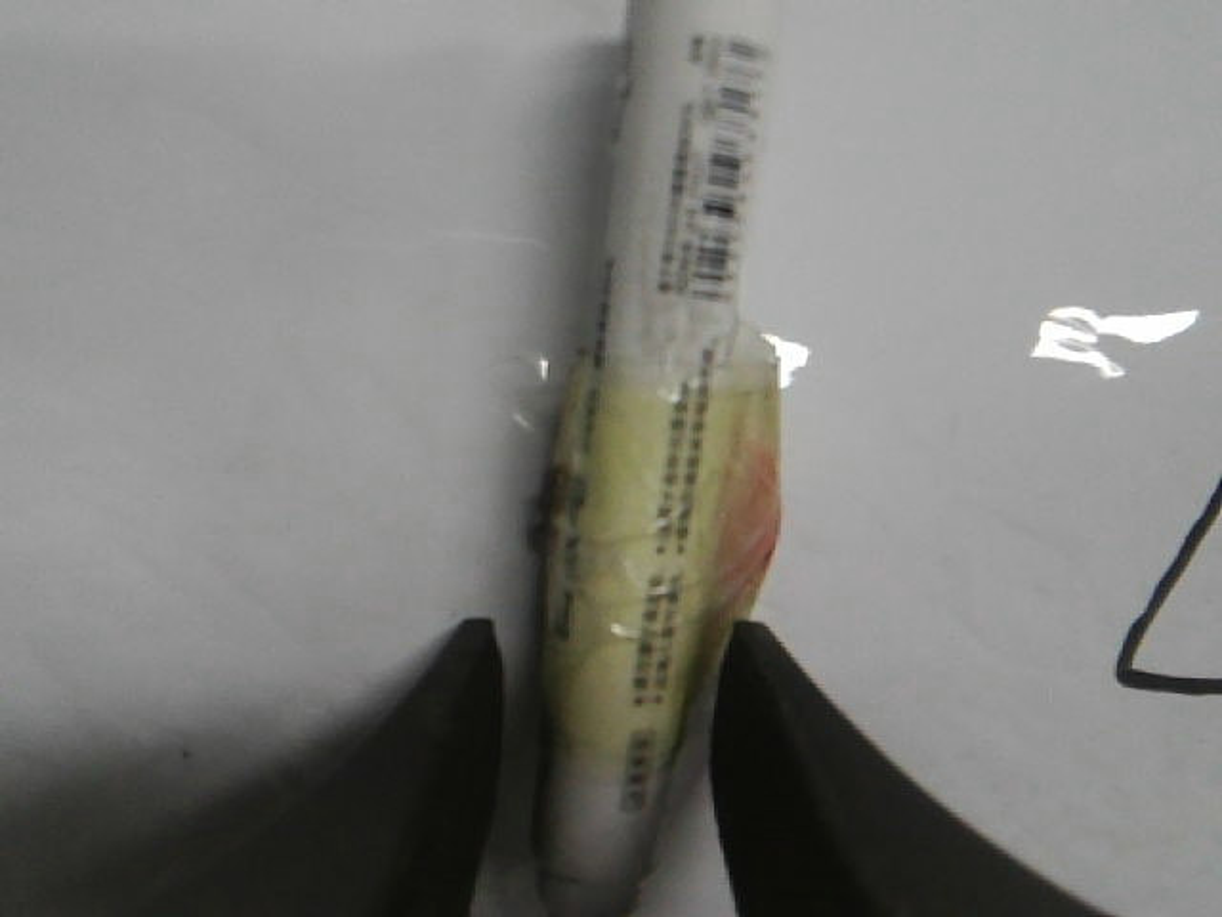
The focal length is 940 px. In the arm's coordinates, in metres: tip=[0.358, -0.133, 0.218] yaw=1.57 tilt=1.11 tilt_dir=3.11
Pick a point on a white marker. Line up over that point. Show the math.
White marker: pixel (659, 480)
Where the gripper would land: (609, 688)
Gap right in the image ≈ 0.002 m
Gap up in the image ≈ 0.009 m
Image right, in the arm's axes = (cos(yaw), sin(yaw)) = (cos(1.57), sin(1.57)) = (0.001, 1.000)
Image up, in the arm's axes = (-sin(yaw), cos(yaw)) = (-1.000, 0.001)
Move = gap right · image right + gap up · image up = 0.002 · (0.001, 1.000) + 0.009 · (-1.000, 0.001) = (-0.009, 0.002) m
Target = tip + move = (0.358, -0.133) + (-0.009, 0.002) = (0.349, -0.131) m
Distance to move = √((-0.009)² + 0.002²) = 0.009 m
Already lined up (within 0.02 m)? 0.009 < 0.02, so yes
